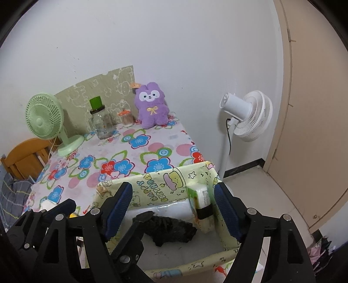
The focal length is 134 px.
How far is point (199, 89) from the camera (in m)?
0.68
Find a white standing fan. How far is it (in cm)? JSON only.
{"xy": [246, 117], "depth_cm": 59.9}
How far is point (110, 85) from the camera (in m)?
0.56
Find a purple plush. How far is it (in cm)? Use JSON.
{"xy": [152, 104], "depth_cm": 54.5}
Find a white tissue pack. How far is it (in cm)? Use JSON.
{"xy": [203, 202], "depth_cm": 17.4}
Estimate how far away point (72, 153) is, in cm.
49.5
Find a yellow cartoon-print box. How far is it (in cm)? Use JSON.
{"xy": [161, 185], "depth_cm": 22.0}
